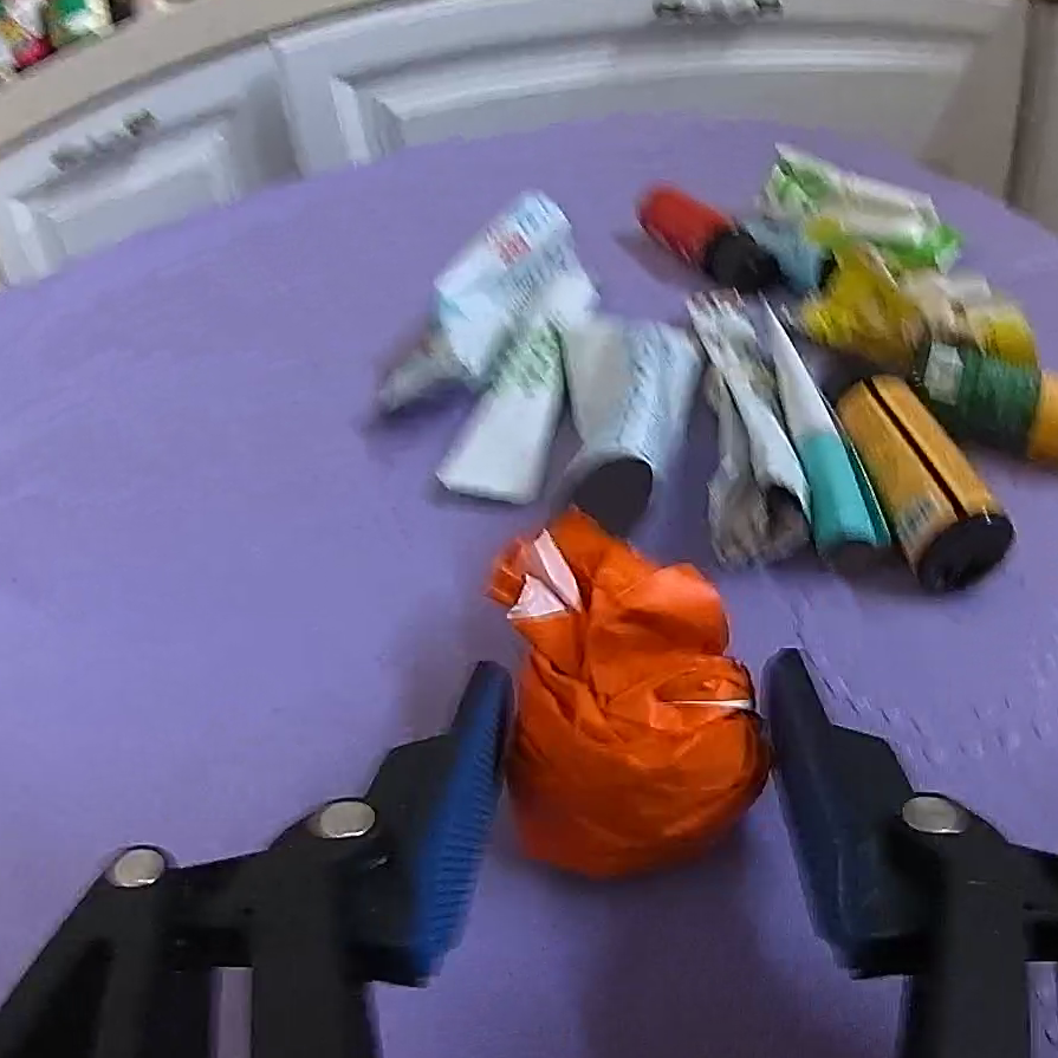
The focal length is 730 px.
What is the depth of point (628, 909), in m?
0.10
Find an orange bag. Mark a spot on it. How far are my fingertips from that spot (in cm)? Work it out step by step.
Where the fingertips would meet: at (633, 689), depth ≈ 13.1 cm
Orange bag: at (635, 759), depth ≈ 9.4 cm
Forward = object depth - fingertip depth = 9.4 - 13.1 = -3.7 cm
Right of the fingertips ≈ 0.0 cm
Down from the fingertips ≈ 0.0 cm
Straight-line distance = √(forward² + right² + down²) = √((-3.7)² + 0.0² + 0.0²) = 3.7 cm
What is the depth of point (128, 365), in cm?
25.6
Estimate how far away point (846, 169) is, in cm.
35.7
